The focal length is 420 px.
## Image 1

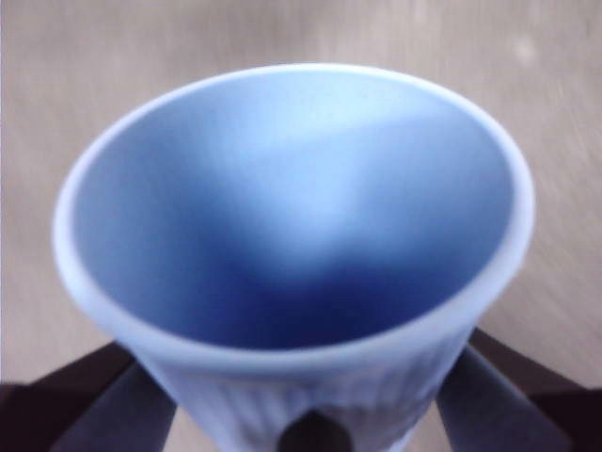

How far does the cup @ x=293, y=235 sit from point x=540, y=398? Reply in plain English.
The cup @ x=293, y=235 lies at a distance from point x=540, y=398 of about 2.9 inches.
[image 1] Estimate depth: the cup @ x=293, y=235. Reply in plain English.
The estimated depth of the cup @ x=293, y=235 from the camera is 4.9 inches.
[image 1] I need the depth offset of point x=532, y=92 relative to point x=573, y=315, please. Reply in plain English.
Subtracting the depth of point x=573, y=315 from that of point x=532, y=92 gives 1.6 inches.
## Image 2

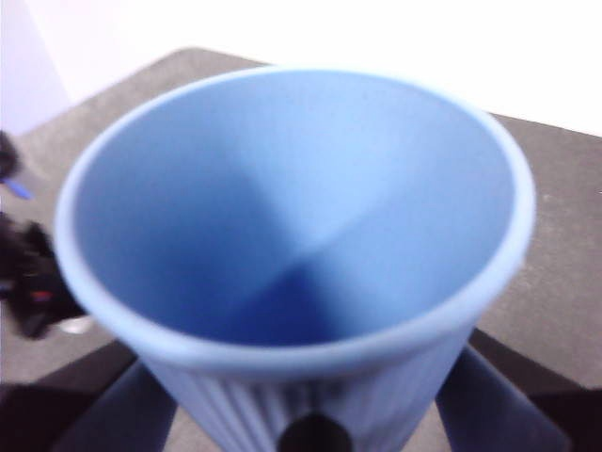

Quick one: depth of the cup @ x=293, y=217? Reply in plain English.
Looking through the camera, the cup @ x=293, y=217 is about 4.9 inches away.
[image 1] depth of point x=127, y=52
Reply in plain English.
Point x=127, y=52 appears at a camera distance of 9.3 inches.
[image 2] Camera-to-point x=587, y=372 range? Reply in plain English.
Seen from the camera, point x=587, y=372 lies at a depth of 16.4 inches.
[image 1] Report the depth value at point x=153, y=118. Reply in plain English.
Seen from the camera, point x=153, y=118 lies at a depth of 3.6 inches.
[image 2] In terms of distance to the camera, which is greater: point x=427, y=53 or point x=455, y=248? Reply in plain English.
Between point x=427, y=53 and point x=455, y=248, the greater distance from the camera belongs to point x=427, y=53.
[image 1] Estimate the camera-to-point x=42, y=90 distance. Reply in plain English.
The camera is separated from point x=42, y=90 by 8.7 inches.
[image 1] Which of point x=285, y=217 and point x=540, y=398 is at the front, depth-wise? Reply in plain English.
Comparing how far point x=285, y=217 and point x=540, y=398 are from the camera, the nearer is point x=540, y=398.
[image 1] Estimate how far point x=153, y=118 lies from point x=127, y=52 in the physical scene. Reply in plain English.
Between point x=127, y=52 and point x=153, y=118, the distance is 6.9 inches.
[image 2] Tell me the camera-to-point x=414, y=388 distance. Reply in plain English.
The camera is separated from point x=414, y=388 by 2.7 inches.
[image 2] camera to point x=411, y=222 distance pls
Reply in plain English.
Point x=411, y=222 appears at a camera distance of 4.2 inches.
